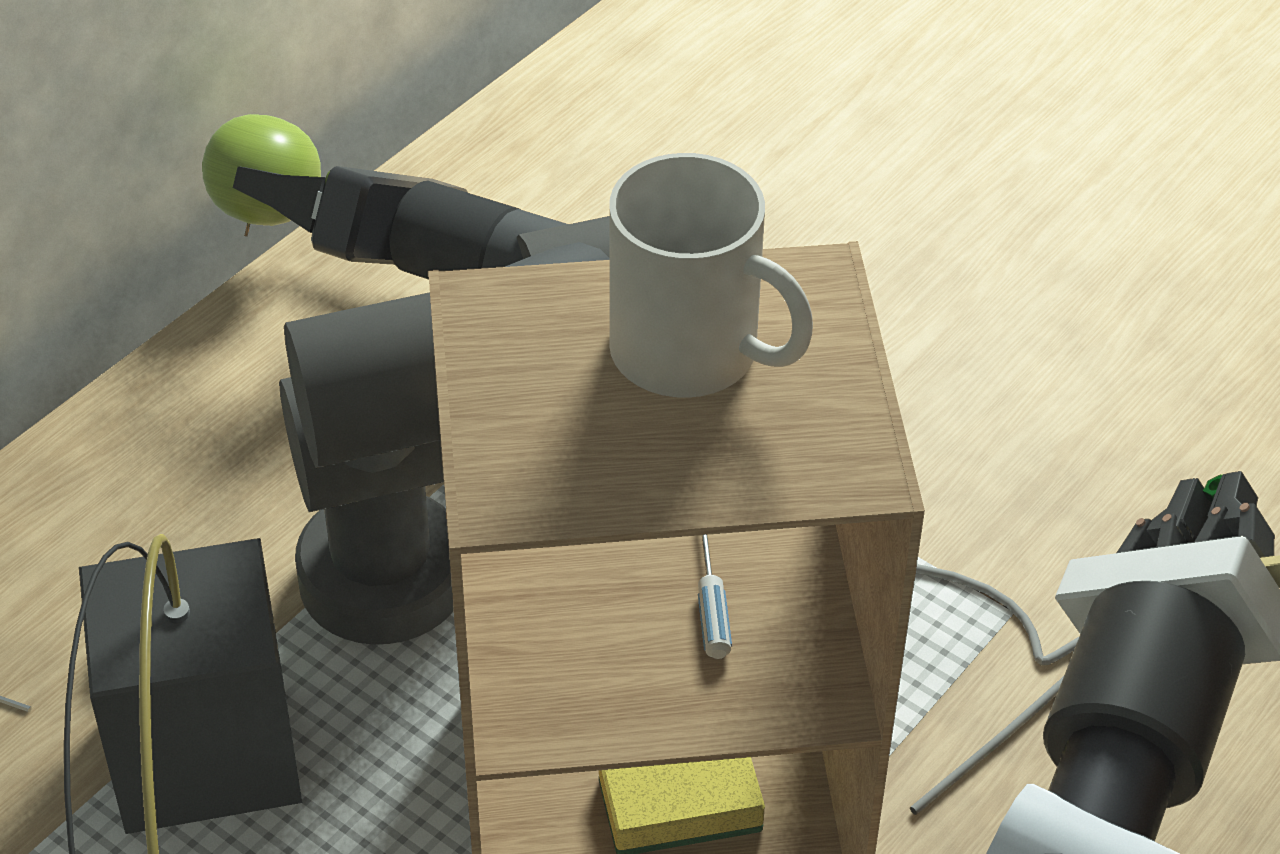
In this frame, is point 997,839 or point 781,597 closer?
point 997,839

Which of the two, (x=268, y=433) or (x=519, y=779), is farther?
(x=268, y=433)

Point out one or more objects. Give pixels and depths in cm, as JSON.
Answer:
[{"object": "sponge", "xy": [681, 804], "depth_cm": 147.3}, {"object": "screwdriver", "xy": [713, 611], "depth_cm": 135.1}]

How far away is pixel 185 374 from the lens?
1754 millimetres

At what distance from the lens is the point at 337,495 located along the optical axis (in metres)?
1.492

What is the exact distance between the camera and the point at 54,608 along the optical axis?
161.1cm

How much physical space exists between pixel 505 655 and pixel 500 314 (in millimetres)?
201

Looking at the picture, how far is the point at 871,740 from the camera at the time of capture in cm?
131.2

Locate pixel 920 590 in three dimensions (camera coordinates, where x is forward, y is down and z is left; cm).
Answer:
(162.6, 10.7, -18.4)

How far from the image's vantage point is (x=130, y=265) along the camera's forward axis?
181.5 cm

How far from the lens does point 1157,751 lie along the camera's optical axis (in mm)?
1091

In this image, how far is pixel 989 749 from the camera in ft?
5.035

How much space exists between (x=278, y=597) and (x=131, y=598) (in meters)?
0.192

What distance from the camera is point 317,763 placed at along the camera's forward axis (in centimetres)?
152.9

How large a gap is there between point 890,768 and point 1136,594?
16.84 inches

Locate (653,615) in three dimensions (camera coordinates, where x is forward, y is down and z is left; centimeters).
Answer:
(136.7, 10.4, -0.7)

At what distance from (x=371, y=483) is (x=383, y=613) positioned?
113 mm

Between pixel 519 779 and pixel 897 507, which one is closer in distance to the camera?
pixel 897 507
